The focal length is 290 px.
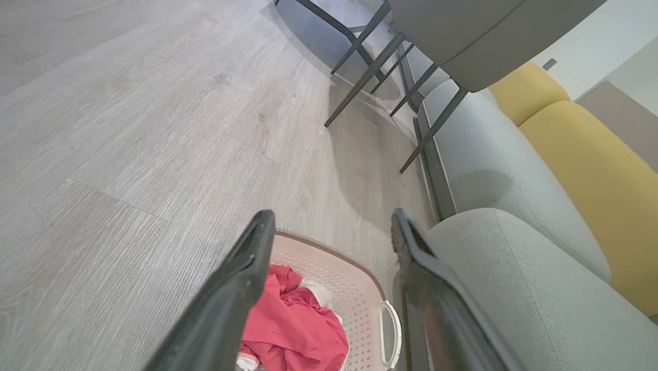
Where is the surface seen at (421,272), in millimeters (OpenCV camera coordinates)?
(28, 26, 86)

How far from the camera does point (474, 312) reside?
7.0 cm

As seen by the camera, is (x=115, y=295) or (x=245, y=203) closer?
(x=115, y=295)

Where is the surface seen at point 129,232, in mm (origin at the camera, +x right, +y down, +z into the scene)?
(-348, 82, 516)

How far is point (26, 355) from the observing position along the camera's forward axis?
358mm

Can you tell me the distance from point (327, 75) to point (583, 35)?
214.7 centimetres

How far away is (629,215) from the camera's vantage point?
1.159m

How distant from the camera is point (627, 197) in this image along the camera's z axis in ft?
3.916

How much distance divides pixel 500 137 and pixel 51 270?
4.515 ft

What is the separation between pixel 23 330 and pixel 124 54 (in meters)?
0.667

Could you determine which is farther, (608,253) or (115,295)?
(608,253)

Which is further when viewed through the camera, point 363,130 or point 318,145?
point 363,130

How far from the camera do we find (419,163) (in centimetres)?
138.5

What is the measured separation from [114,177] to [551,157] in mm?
1941

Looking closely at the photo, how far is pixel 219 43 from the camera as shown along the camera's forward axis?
3.358ft

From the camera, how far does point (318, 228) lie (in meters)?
0.772

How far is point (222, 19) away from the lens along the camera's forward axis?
1.139m
